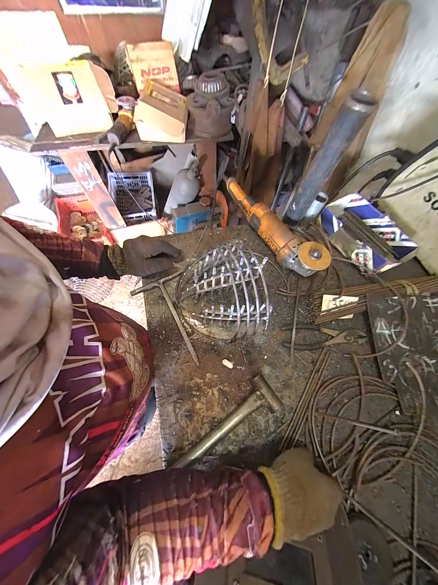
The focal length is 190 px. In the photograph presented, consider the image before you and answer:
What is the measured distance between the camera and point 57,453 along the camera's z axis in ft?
0.583

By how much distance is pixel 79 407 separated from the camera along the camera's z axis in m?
0.230

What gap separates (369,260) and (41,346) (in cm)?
65.5

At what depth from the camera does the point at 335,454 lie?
1.162ft

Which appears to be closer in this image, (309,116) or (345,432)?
(345,432)

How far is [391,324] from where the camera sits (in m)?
0.440

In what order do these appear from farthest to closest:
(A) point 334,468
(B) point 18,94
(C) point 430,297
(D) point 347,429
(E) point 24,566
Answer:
(B) point 18,94 > (C) point 430,297 > (D) point 347,429 > (A) point 334,468 > (E) point 24,566

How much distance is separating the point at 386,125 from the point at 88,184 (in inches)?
54.04

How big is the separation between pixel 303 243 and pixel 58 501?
537 millimetres

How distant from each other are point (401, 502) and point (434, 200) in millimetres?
644

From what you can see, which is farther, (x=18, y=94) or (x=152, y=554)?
(x=18, y=94)

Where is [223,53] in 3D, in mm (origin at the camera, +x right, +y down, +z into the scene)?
(30, -1500, 1221)

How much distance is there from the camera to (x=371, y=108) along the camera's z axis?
298 millimetres

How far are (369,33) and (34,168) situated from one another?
1.814 meters

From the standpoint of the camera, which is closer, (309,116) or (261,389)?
(261,389)

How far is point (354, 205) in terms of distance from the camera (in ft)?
1.906

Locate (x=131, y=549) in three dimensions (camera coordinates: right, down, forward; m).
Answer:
(-0.097, 0.282, 0.210)

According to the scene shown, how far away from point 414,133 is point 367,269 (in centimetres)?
57.3

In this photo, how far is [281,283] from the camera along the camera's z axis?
1.656 feet

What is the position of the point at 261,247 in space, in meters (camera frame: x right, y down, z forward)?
(0.122, -0.129, 0.553)

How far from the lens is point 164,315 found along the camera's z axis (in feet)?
1.461

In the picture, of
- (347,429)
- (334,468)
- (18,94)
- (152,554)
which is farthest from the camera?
(18,94)

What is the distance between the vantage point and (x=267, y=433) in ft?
1.213
